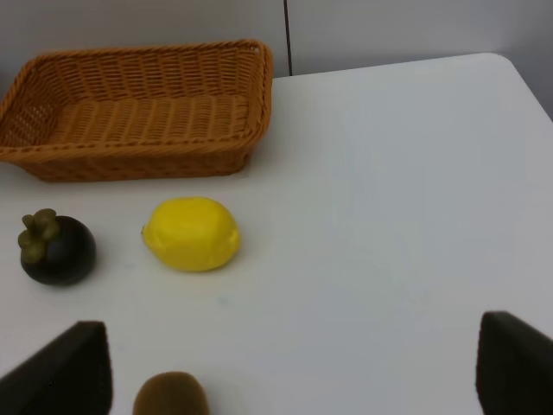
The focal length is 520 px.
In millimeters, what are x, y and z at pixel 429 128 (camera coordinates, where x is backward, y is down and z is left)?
(-576, -91, -171)

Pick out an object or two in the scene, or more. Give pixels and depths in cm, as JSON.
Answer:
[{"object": "tan basket", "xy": [138, 165], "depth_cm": 52.3}, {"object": "kiwi", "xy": [172, 394], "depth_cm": 34.6}, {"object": "lemon", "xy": [191, 234], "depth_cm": 43.5}]

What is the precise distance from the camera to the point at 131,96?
650mm

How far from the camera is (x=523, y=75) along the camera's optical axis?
2.296 feet

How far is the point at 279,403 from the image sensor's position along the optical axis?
38.5 centimetres

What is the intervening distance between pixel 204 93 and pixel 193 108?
0.093ft

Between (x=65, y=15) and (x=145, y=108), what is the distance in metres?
0.143

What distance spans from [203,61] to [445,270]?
36.8 cm

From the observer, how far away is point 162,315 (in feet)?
1.455

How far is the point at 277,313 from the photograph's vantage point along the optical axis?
1.427 ft

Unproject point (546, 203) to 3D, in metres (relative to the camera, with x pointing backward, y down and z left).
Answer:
(-0.491, -0.007, -0.254)

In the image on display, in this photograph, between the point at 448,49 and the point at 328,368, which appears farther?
the point at 448,49

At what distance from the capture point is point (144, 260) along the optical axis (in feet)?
1.589

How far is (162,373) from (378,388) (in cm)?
15.7

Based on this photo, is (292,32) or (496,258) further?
(292,32)

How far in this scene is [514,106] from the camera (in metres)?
0.589

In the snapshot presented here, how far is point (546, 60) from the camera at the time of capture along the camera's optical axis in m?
0.681

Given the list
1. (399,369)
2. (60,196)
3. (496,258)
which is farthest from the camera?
(60,196)
